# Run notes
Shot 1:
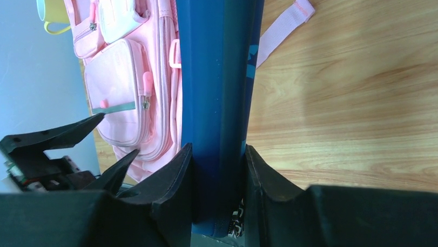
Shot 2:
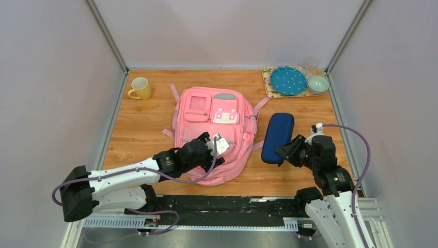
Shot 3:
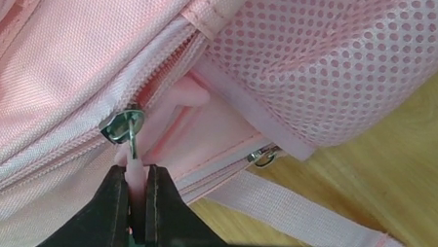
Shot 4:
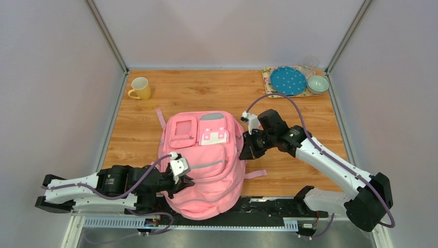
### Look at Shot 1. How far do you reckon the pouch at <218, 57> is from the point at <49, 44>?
roughly 89.1 centimetres

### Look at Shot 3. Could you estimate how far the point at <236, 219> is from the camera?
roughly 29.0 centimetres

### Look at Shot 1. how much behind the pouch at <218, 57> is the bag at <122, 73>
roughly 22.2 centimetres

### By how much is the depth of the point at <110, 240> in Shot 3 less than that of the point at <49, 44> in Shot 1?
67.0 centimetres

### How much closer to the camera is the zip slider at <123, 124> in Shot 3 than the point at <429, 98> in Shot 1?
7.7 centimetres

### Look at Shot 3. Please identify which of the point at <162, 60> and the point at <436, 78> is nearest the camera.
the point at <162, 60>

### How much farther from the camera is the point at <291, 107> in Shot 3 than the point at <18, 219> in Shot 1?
11.7 centimetres

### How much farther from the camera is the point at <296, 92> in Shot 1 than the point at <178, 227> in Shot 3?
18.1 centimetres

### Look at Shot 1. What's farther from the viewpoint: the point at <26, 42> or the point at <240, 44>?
the point at <26, 42>

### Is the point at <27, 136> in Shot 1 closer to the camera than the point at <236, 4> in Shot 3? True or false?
false

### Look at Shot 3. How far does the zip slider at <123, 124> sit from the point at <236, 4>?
roughly 4.4 centimetres

